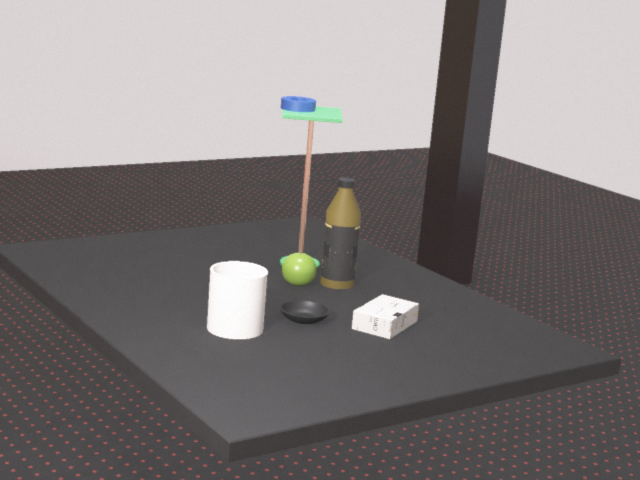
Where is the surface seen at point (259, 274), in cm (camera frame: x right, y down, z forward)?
(-9.8, 5.6, 184.8)

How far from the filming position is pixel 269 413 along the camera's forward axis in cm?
154.6

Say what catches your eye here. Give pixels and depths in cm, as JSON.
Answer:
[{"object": "mug", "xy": [237, 300], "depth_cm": 178.4}]

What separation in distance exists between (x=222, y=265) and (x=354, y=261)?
1.062 feet

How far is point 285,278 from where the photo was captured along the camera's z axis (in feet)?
6.80

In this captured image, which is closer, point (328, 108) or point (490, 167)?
point (328, 108)

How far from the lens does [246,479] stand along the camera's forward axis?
3202mm

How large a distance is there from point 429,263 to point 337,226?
310.1cm

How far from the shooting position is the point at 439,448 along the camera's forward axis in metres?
3.49

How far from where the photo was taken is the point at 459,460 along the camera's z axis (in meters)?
3.42

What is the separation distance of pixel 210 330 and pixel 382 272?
0.49 metres

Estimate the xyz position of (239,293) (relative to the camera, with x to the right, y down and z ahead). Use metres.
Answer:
(-0.125, 0.083, 1.781)

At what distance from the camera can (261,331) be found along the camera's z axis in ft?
6.01

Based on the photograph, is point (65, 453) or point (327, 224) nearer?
point (327, 224)

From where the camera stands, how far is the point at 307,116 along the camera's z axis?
2.07 metres

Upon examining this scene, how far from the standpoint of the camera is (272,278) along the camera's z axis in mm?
2111

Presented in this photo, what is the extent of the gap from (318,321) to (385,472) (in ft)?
5.05
